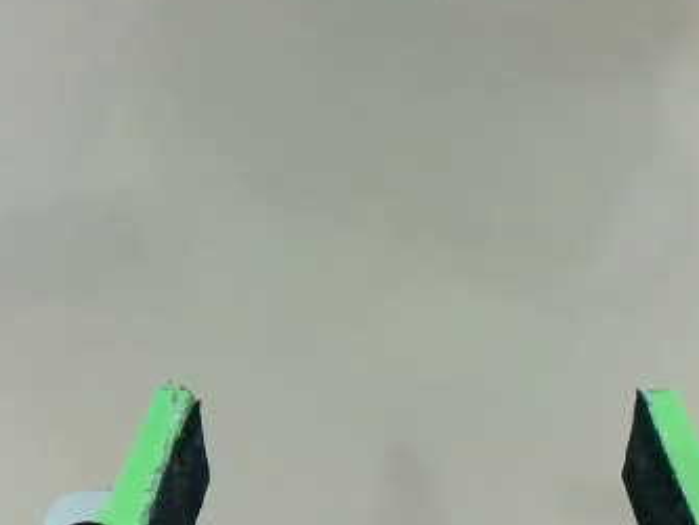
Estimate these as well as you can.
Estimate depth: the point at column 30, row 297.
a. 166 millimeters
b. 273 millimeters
b. 273 millimeters
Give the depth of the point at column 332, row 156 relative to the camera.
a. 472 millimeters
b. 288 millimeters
b. 288 millimeters
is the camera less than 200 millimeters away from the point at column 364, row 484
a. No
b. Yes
a. No
